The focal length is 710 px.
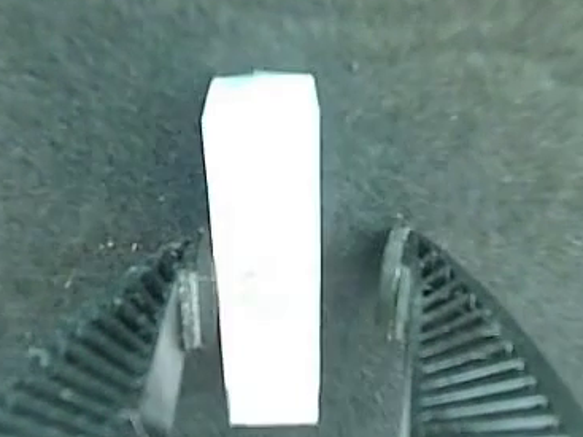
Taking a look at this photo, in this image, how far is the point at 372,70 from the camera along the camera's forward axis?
0.12 metres

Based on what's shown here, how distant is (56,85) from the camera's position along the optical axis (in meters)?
0.12

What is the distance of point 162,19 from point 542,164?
68 mm

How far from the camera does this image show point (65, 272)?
0.450 feet

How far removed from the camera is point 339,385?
0.15m

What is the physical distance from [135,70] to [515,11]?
6.1 centimetres

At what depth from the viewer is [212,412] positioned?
157 millimetres

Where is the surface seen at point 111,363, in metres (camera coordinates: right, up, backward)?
(-0.025, -0.020, -0.102)

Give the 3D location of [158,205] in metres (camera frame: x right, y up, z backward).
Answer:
(-0.024, 0.002, -0.129)

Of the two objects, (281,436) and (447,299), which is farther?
(281,436)

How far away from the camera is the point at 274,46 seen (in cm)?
11.3

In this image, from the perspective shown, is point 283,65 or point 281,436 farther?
point 281,436

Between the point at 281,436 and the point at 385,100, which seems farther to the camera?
the point at 281,436

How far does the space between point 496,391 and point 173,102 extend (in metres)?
0.07

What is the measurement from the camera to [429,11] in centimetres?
11.0

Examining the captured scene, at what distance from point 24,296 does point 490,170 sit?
91 mm

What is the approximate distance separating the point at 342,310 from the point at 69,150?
0.06 meters

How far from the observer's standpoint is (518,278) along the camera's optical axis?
13.8 cm

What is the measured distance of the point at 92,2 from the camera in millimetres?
109

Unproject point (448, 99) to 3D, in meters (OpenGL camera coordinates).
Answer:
(0.026, 0.020, -0.118)

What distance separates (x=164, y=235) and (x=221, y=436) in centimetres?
5.3
